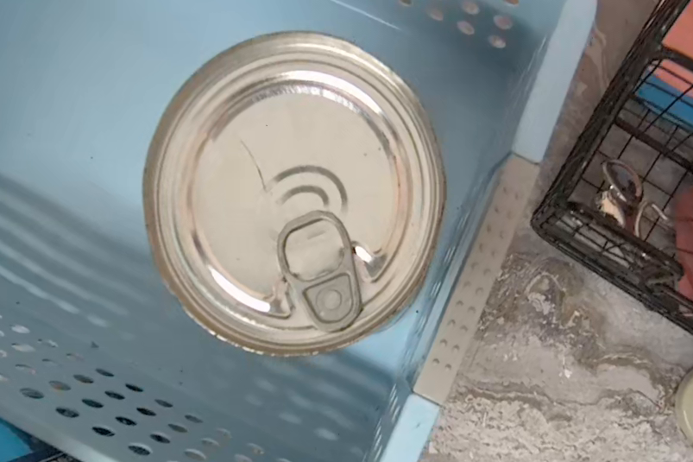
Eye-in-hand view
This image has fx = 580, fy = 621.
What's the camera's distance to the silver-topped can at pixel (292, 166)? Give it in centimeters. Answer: Somewhere near 16.9 centimeters.
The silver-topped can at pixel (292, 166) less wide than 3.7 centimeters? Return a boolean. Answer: false
